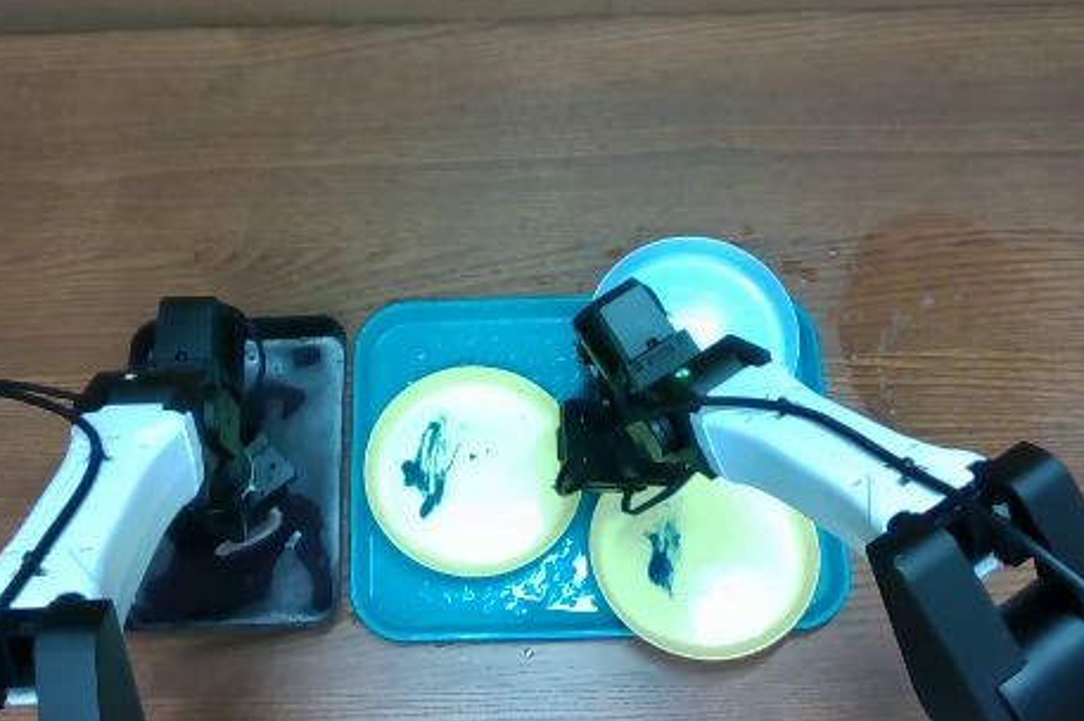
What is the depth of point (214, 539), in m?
0.788
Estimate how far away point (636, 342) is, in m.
0.722
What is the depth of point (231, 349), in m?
0.734
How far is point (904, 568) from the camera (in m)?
0.459
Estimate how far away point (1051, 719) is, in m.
0.462
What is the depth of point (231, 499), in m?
0.757
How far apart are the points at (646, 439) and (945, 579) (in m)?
0.241
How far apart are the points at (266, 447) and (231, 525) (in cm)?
6.4
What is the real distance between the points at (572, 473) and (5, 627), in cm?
44.4
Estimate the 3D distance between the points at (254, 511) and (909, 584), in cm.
49.4
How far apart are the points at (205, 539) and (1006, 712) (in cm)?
54.1
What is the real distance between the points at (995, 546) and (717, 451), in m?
0.169
